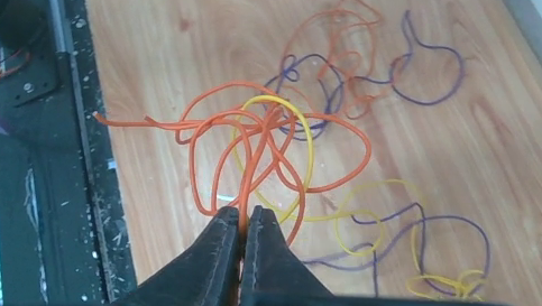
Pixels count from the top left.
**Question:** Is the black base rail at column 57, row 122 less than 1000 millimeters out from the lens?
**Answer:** Yes

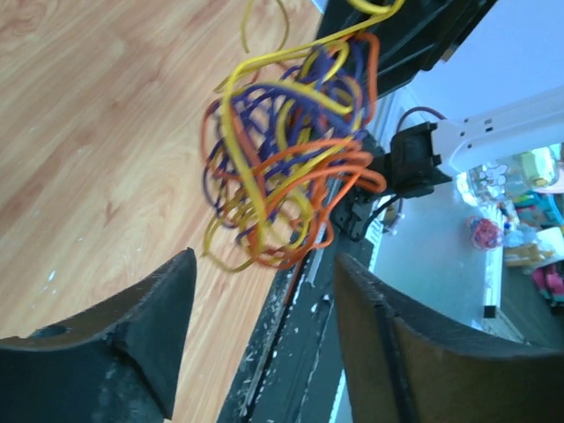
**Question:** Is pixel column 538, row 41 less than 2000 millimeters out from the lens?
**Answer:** Yes

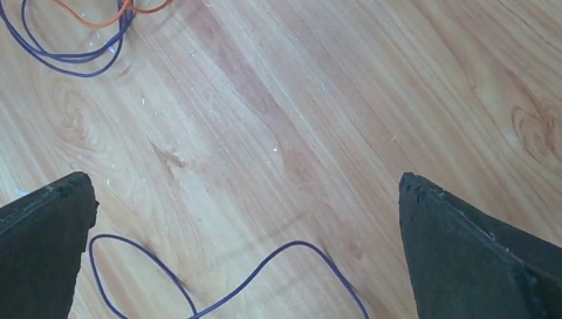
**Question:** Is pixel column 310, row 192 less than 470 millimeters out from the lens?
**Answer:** Yes

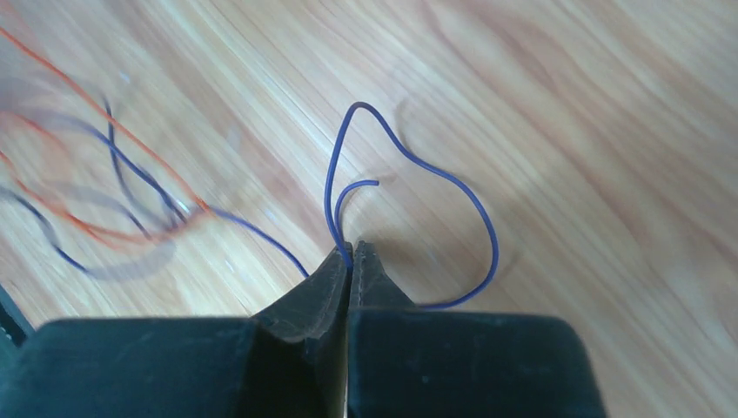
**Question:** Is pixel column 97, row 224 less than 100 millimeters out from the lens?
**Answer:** No

